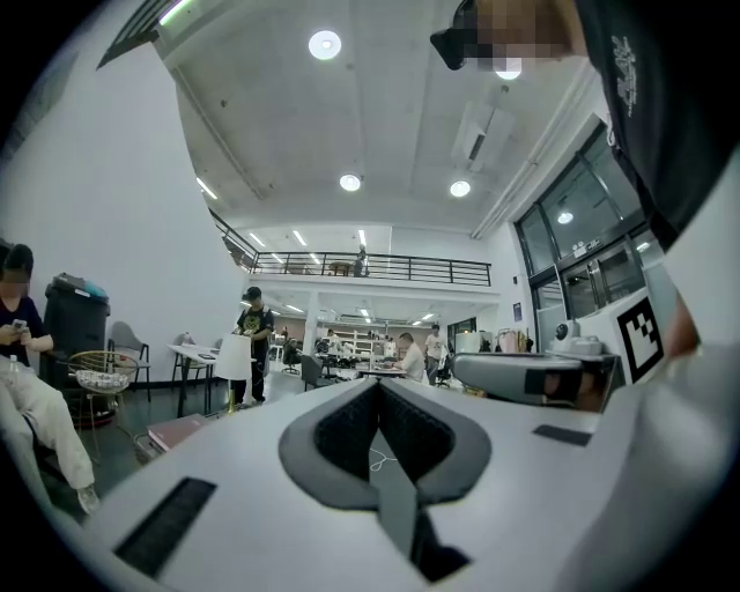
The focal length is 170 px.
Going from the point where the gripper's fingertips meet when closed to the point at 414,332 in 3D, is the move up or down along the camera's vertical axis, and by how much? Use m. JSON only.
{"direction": "down", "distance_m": 1.496}

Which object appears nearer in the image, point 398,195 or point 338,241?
point 398,195

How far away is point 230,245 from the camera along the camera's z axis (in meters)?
4.193

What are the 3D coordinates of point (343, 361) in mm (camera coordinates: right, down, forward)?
(-774, 1718, 4379)

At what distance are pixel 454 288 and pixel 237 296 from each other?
16.814 feet

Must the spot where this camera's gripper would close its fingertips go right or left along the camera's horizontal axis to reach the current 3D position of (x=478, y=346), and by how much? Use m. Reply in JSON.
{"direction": "right", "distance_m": 3.098}

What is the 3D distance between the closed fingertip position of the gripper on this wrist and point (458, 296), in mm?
4995

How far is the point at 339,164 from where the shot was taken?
14.235 ft

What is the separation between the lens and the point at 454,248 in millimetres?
5307

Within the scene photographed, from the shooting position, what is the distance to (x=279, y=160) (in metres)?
4.046

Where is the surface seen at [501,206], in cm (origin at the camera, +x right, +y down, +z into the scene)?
(348.1, -244.8, 384.5)

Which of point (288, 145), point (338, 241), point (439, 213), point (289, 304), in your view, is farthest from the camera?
point (338, 241)

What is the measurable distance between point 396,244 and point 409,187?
1881mm

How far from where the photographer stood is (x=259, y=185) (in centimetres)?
483.0

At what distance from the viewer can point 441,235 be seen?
5.472 meters

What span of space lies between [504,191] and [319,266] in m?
5.654

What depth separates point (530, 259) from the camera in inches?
144.76

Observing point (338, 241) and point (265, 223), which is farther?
point (338, 241)

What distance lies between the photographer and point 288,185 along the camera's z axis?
16.347ft

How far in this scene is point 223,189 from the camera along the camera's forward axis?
4553 millimetres

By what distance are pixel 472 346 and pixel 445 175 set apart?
17.361 feet

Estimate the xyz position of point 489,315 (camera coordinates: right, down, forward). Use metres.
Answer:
(3.626, 0.603, 4.872)

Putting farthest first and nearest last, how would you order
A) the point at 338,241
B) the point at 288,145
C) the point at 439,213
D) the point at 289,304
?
1. the point at 338,241
2. the point at 289,304
3. the point at 439,213
4. the point at 288,145

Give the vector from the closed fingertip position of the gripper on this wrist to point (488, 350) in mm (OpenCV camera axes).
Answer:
(3258, 1517, 4227)

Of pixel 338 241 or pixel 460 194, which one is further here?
pixel 338 241

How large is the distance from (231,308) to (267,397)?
5.710ft

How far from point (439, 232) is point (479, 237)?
4.516 ft
